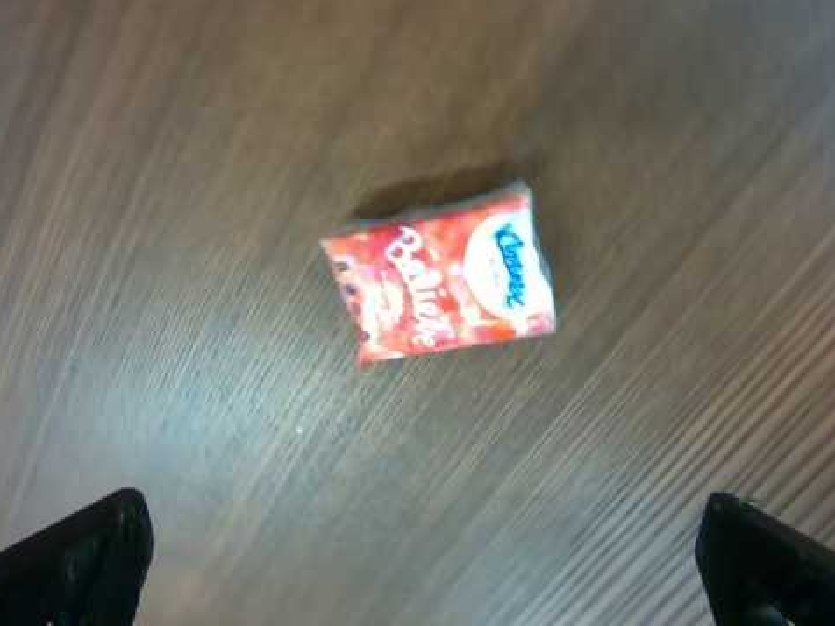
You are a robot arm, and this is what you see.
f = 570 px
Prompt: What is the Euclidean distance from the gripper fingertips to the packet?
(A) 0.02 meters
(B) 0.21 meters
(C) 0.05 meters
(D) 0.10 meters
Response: (D) 0.10 meters

